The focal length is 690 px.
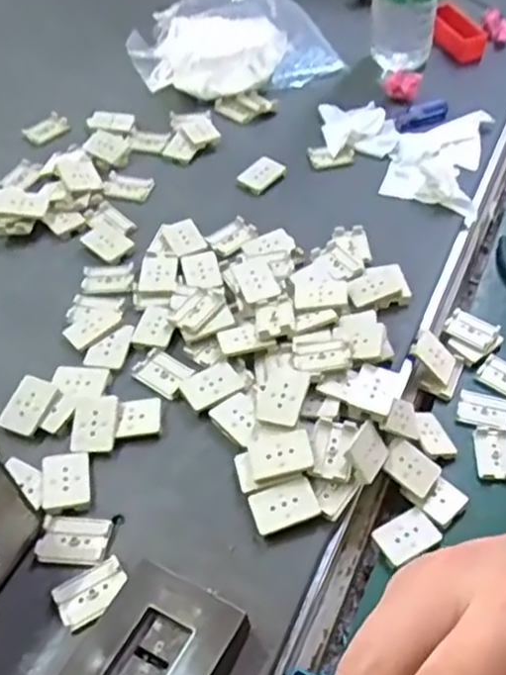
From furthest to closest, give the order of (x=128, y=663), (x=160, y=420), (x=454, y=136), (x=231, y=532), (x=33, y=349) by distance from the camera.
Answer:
(x=454, y=136)
(x=33, y=349)
(x=160, y=420)
(x=231, y=532)
(x=128, y=663)

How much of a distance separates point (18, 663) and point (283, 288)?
0.287m

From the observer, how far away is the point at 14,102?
0.725 metres

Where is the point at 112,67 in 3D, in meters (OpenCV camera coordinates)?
(-0.131, -0.255, 0.682)

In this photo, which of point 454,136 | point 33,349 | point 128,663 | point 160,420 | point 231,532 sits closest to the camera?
point 128,663

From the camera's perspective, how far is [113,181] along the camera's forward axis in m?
0.611

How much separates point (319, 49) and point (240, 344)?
1.269 ft

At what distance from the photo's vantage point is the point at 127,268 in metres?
0.540

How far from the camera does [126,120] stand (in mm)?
648

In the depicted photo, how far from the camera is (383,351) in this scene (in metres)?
0.465

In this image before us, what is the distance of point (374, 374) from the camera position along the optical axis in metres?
0.447

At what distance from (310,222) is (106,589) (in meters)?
0.347

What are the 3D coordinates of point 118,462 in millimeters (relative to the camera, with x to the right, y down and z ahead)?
(-83, 79, 437)

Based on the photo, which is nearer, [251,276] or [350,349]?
[350,349]

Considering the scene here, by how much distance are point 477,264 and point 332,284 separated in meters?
0.168

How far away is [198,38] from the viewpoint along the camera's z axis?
662mm

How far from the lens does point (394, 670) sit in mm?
185

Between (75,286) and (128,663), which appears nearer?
(128,663)

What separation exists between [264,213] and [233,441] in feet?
0.793

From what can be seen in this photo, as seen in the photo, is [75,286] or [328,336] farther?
[75,286]

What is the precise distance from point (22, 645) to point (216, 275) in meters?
0.277

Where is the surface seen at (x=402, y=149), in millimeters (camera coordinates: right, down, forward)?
(131, -162, 598)

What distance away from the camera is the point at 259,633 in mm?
364
